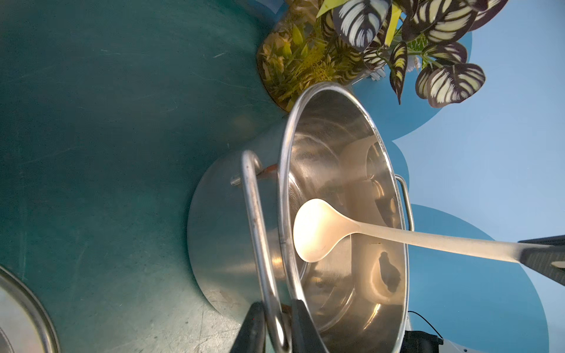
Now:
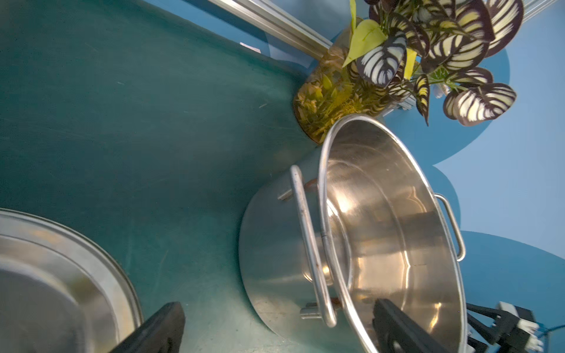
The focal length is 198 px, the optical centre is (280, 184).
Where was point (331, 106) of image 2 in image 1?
[300, 67]
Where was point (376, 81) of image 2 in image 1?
[354, 42]
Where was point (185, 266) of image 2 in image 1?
[115, 260]
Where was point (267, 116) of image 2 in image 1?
[223, 71]
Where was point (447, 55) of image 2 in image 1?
[431, 21]
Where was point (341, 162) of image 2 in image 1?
[308, 137]
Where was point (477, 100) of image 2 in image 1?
[448, 80]
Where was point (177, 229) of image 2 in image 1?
[99, 215]
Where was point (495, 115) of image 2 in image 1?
[461, 98]
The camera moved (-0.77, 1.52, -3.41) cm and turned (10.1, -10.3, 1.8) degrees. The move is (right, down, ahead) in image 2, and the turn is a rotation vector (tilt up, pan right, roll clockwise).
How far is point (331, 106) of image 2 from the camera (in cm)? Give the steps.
Match in image 1: (300, 67)
Lens distortion: small, but non-square pixels can throw off triangulation
Depth ≈ 37.7 cm
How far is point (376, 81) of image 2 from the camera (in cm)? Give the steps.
Match in image 1: (354, 42)
Lens distortion: small, but non-square pixels can throw off triangulation
Depth ≈ 24.2 cm
